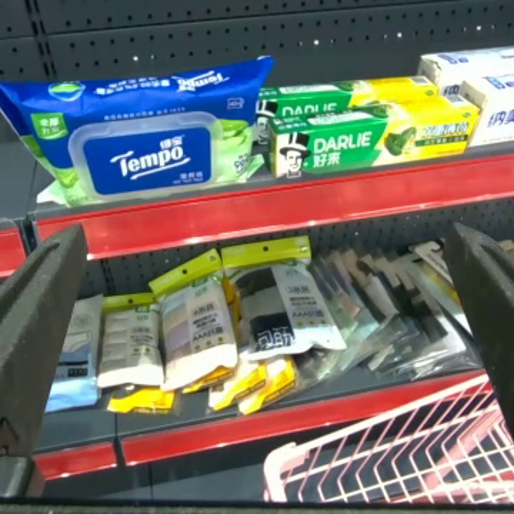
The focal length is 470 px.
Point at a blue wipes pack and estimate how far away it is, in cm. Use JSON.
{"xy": [134, 137], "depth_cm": 36.4}
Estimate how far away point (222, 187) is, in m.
0.433
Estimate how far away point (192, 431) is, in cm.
81.1
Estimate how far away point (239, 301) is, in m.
0.867
